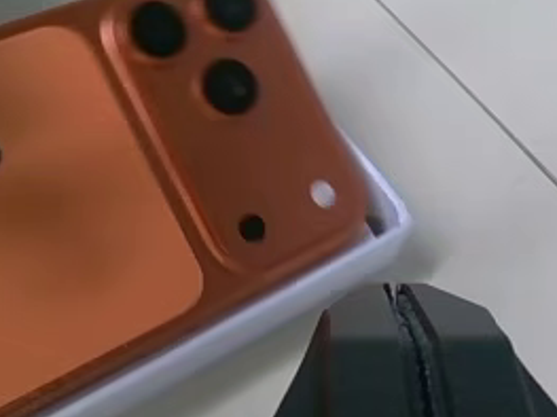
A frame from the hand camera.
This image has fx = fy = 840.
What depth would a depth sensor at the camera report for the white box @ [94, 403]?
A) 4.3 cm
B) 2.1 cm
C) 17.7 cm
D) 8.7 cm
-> C
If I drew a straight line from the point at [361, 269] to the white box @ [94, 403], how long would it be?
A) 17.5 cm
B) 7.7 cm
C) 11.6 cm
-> B
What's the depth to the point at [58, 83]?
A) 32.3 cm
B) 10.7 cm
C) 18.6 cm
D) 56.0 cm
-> C
